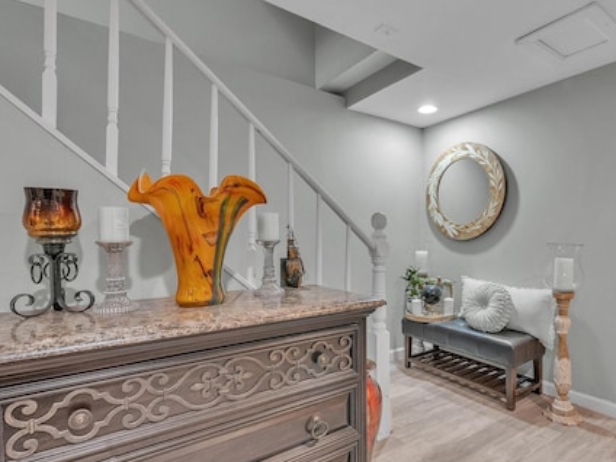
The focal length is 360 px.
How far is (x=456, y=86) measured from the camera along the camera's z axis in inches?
107

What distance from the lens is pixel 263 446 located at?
1096 mm

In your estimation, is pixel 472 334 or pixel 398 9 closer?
pixel 398 9

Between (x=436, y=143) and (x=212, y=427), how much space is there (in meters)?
3.35

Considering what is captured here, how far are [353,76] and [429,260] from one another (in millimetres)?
1932

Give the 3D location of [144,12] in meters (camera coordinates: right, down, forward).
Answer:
(-0.55, -0.77, 1.45)

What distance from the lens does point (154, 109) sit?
8.61ft

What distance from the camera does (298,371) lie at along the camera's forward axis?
3.81 feet

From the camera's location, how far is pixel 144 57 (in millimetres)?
2638

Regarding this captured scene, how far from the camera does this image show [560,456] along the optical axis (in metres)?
1.76

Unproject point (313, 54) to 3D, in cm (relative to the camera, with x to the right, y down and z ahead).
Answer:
(9, -156, 333)

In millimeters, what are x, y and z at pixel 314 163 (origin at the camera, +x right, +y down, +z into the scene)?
(99, -583, 3217)

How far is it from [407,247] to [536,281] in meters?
1.33

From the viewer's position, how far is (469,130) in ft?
10.5

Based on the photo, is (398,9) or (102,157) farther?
(102,157)

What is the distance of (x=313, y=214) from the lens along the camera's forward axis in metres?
3.18

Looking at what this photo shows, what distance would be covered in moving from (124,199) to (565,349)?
2.71m

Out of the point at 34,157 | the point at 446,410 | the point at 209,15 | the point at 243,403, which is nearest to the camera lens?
the point at 243,403

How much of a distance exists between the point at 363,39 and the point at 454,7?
57 cm

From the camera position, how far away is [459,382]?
2.81m

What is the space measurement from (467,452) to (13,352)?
7.00ft

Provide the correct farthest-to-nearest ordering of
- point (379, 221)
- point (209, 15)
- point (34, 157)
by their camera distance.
1. point (209, 15)
2. point (379, 221)
3. point (34, 157)
